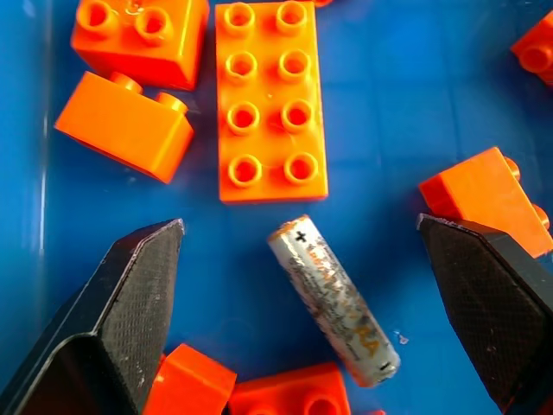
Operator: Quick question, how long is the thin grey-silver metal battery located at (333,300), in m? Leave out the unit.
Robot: 0.048
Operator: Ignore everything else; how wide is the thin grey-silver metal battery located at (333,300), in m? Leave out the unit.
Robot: 0.014
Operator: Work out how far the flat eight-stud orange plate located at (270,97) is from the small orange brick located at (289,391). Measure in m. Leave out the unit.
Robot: 0.080
